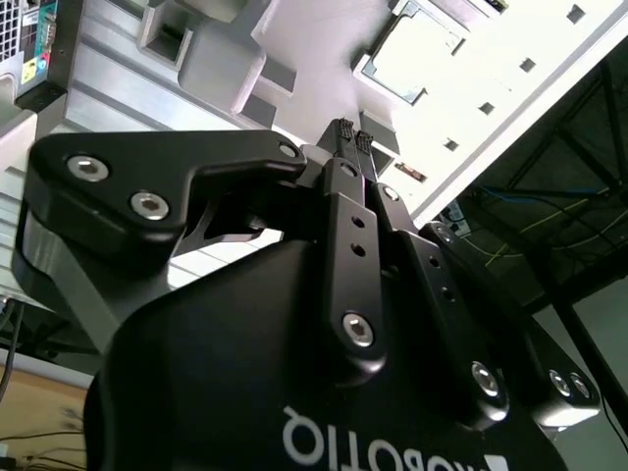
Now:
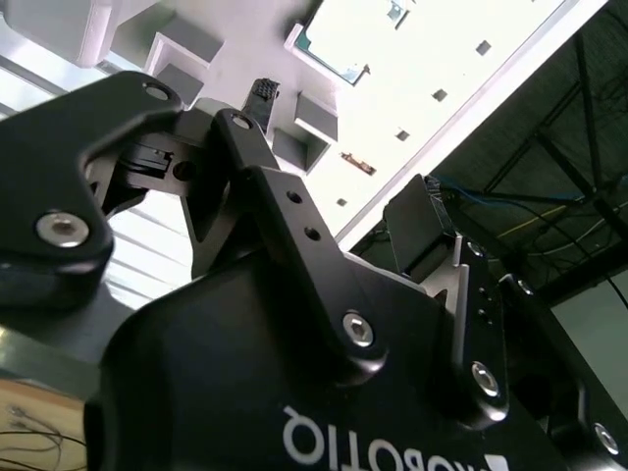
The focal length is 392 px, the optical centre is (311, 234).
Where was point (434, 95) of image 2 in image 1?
[481, 108]
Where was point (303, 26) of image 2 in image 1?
[370, 56]
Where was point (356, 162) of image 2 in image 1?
[408, 170]
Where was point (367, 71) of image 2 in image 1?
[425, 92]
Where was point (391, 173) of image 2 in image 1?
[440, 180]
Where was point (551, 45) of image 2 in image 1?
[591, 61]
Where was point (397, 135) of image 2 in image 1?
[446, 145]
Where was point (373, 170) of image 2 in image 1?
[423, 177]
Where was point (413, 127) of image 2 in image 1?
[462, 136]
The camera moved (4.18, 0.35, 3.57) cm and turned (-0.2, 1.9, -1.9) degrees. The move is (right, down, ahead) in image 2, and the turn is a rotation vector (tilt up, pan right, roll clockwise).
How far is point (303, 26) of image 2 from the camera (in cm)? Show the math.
Same point in image 1: (370, 56)
Lens distortion: small
With the camera's turn undone = (370, 56) rotated by (0.2, -1.9, 1.9) degrees = (363, 57)
Shift in x = 363 − 303 = 60 px
Pixels from centre = 363 − 311 = 52 px
Depth = (focal length × move right − pixels from centre × move ahead) / shift = (392 × 4.18 − 52 × 3.57) / 60 = (1638.56 − 185.64) / 60 = 1452.92 / 60 = 24.2 cm
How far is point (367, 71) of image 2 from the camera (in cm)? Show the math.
Same point in image 1: (425, 92)
Lens distortion: small
With the camera's turn undone = (425, 92) rotated by (0.2, -1.9, 1.9) degrees = (416, 95)
Shift in x = 416 − 367 = 49 px
Pixels from centre = 416 − 311 = 105 px
Depth = (focal length × move right − pixels from centre × move ahead) / shift = (392 × 4.18 − 105 × 3.57) / 49 = (1638.56 − 374.85) / 49 = 1263.71 / 49 = 25.8 cm
